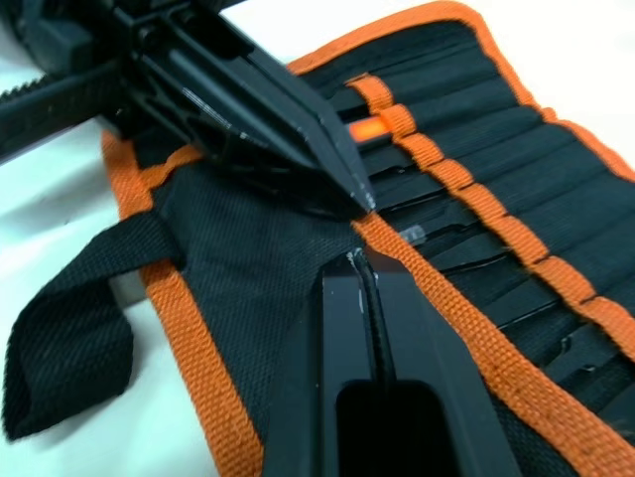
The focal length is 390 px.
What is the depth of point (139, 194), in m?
0.12
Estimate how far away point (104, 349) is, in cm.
9.4
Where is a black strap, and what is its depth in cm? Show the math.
Position in the image: (70, 333)
Endpoints: (43, 430), (118, 224)
Span in pixels = sqrt((118 - 43)^2 + (430 - 224)^2) = 219 px
Actual span: about 5.3 cm
Distance from the camera = focal length * actual span / span in pixels = 390 * 5.3 / 219 = 9.4 cm
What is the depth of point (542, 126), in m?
0.14
